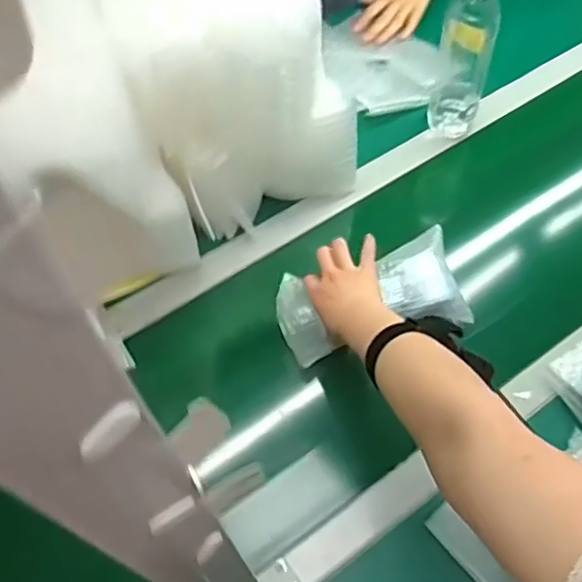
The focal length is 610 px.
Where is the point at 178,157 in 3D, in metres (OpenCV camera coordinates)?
(-0.117, -0.139, 0.677)

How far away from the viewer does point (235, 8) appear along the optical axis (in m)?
0.634

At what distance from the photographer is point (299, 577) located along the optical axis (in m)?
0.549

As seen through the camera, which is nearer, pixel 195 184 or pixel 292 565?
pixel 292 565

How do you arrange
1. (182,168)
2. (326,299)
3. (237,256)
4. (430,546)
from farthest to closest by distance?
(237,256) → (182,168) → (326,299) → (430,546)

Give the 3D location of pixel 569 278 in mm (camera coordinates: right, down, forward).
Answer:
(780, -32, 1680)

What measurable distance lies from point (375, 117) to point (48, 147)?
0.494m

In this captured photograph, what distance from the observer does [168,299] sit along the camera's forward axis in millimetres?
743

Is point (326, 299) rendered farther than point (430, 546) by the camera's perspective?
Yes

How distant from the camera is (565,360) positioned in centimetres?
62.4

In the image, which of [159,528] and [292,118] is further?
[292,118]

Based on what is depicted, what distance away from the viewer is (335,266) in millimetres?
639

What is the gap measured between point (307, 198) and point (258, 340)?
0.871ft

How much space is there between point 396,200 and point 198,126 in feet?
1.539

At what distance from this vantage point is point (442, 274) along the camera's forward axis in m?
0.685

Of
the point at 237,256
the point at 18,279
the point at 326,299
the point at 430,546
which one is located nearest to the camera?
the point at 18,279

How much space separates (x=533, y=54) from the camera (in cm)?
160.5

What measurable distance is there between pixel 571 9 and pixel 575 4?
0.057 ft

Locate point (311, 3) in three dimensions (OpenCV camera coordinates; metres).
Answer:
(0.022, -0.284, 0.641)

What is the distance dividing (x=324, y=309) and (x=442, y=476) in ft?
0.856

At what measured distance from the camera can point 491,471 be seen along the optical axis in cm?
32.4

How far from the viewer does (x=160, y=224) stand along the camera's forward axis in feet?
2.211

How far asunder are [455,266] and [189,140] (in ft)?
4.731
